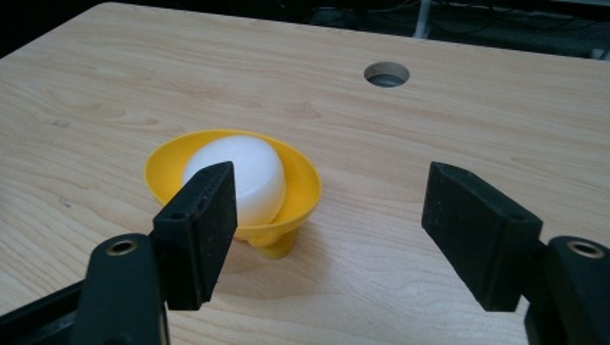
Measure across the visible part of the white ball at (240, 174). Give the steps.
Actual span ≈ 6.6 cm
Edges: (203, 146), (281, 205)
Apparent span = √((281 - 203)² + (205 - 146)²) = 98 px
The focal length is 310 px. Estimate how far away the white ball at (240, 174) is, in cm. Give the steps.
Depth = focal length · actual span / apparent span = 310 · 6.6 / 98 = 20.9 cm
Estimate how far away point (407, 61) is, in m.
0.362
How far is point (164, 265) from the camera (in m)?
0.068
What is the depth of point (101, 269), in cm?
5.9
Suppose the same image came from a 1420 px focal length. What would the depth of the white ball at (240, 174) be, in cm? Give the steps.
Depth = focal length · actual span / apparent span = 1420 · 6.6 / 98 = 95.6 cm
